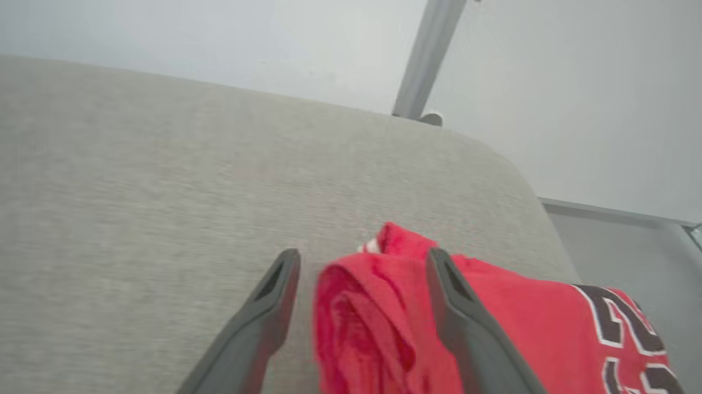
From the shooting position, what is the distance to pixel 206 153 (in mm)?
247

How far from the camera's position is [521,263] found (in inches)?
9.37

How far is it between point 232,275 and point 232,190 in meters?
0.070

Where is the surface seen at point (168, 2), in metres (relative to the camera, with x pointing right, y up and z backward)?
(-0.222, 0.238, -0.372)

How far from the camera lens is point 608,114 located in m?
0.619

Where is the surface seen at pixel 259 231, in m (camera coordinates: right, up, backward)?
(-0.061, -0.023, -0.206)

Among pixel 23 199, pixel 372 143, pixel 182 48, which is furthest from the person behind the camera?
pixel 182 48

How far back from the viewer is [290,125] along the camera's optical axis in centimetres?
29.9

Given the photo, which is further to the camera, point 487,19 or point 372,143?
point 487,19

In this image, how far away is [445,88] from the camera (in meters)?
0.543

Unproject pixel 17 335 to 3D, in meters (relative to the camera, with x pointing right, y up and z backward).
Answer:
(-0.158, -0.066, -0.137)

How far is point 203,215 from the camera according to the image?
0.205 m

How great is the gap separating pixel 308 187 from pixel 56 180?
16.8 centimetres

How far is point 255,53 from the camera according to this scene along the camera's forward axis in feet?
1.395

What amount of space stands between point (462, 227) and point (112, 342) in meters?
0.238

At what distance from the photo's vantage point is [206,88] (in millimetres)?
306

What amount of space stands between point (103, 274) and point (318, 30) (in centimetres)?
37.3

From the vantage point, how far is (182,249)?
185 mm

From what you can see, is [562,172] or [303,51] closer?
[303,51]

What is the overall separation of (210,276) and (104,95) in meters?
0.217

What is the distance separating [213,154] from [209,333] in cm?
14.3

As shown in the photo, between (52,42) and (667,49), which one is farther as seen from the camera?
(667,49)

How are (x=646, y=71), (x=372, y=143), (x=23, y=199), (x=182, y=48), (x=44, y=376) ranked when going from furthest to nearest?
1. (x=646, y=71)
2. (x=182, y=48)
3. (x=372, y=143)
4. (x=23, y=199)
5. (x=44, y=376)
